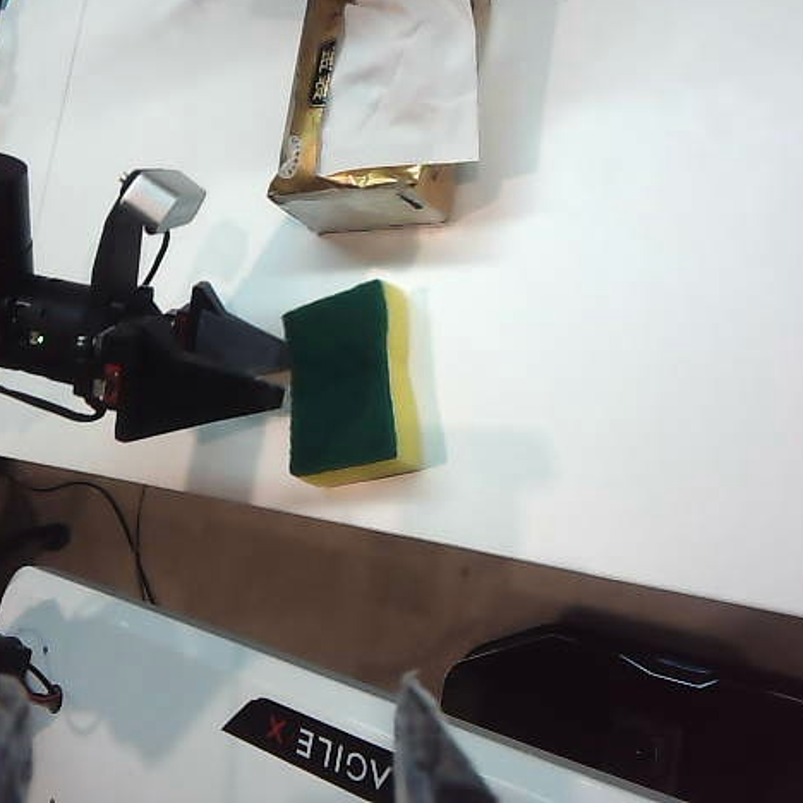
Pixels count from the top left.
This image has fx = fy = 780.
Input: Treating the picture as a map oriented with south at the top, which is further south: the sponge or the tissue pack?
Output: the tissue pack
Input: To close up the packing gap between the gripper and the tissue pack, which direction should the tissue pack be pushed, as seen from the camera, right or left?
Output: left
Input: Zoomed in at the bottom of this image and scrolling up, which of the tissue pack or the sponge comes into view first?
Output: the sponge
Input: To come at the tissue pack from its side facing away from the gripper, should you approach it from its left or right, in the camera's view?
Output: right
